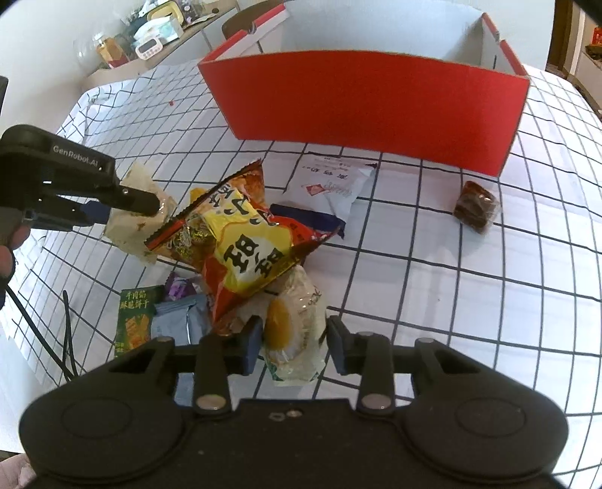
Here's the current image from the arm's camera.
The distance between the camera and pixel x=327, y=260 comes out to 20.7 centimetres.
With pixel x=321, y=386 set to zero depth, pixel x=379, y=205 sits at 5.1 centimetres.
A string stretched from pixel x=327, y=260 to pixel x=403, y=383 would measure 10.3 centimetres.
The camera depth at pixel x=381, y=375 is 6.8 centimetres.
Pixel x=251, y=33 appears at a camera distance of 24.7 centimetres.
From the camera's viewpoint, the closer of pixel x=403, y=383 and pixel x=164, y=38 is pixel x=403, y=383.
Pixel x=321, y=386 and pixel x=379, y=205 are 14.4 centimetres apart.
Pixel x=251, y=33 and pixel x=164, y=38 sit about 67.0 centimetres from each other.
